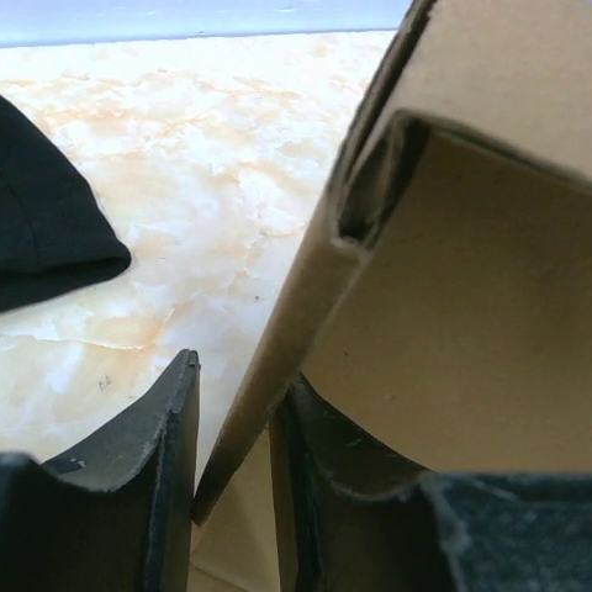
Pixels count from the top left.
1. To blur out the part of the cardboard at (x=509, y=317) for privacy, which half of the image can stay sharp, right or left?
left
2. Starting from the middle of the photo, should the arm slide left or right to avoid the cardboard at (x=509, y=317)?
left
